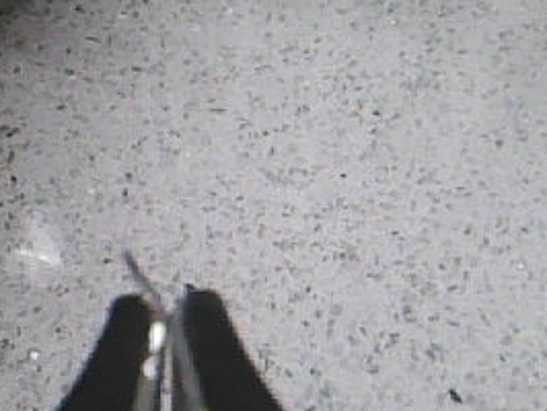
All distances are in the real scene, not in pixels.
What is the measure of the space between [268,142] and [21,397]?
0.10m

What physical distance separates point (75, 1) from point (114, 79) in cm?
3.2

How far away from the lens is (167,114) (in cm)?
29.9

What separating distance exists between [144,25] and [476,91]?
10.2 cm

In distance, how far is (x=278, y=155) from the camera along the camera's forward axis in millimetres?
296

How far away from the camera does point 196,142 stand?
0.30 meters

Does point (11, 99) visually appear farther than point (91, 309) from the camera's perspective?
Yes

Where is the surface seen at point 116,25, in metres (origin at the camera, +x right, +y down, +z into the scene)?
(-0.049, -0.056, 0.310)

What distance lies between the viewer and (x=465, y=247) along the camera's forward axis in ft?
0.95

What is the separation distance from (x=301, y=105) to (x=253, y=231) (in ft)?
0.14

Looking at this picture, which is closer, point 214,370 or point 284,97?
point 214,370

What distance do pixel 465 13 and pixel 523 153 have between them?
50 millimetres

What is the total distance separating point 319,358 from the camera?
0.898 feet

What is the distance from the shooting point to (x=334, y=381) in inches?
10.69

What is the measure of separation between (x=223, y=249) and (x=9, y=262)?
2.34 inches

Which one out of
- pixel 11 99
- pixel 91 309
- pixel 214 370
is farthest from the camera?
pixel 11 99

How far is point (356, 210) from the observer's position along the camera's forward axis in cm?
29.1

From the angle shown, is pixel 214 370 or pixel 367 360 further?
pixel 367 360

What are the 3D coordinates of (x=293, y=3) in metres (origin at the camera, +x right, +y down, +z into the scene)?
(0.007, -0.064, 0.318)

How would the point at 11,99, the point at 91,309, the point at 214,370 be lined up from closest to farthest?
the point at 214,370 < the point at 91,309 < the point at 11,99

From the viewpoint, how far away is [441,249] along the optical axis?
0.29 meters

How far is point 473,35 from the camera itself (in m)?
0.32

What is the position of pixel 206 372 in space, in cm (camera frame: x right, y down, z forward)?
(-0.6, 1.5, 9.5)
